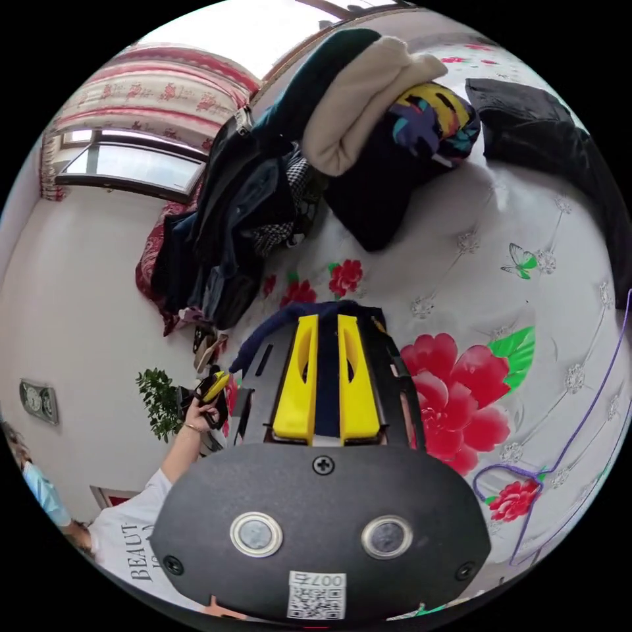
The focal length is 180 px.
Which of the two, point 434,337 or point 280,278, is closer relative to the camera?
point 434,337

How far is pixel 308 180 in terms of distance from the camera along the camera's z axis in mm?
395

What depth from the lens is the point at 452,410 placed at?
182mm

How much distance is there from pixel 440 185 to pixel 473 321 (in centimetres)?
24.0

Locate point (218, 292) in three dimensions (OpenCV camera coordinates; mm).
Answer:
(-375, -115, 668)

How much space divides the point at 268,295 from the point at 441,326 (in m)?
0.505

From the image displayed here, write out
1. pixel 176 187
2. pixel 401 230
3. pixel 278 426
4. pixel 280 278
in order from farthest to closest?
pixel 176 187, pixel 280 278, pixel 401 230, pixel 278 426

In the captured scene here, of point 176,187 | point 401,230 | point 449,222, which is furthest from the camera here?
point 176,187

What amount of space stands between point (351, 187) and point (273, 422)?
37.1 cm

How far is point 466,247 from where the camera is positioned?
0.196 m

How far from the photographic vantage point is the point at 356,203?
30.2cm

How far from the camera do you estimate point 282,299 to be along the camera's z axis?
20.55 inches

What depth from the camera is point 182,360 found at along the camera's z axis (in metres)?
1.227

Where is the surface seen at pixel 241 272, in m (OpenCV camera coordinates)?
(-0.250, -0.169, 0.599)

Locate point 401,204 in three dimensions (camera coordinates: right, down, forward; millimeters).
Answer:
(144, -193, 250)

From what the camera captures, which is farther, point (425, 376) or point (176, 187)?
point (176, 187)

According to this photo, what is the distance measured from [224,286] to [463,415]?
2.486 ft

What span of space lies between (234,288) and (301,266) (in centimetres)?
31.9

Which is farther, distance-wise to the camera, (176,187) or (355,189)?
(176,187)

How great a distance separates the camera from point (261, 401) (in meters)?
0.070

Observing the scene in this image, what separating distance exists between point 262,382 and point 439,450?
26.0 cm

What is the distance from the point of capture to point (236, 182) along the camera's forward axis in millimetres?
251

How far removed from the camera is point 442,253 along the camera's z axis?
0.732 feet
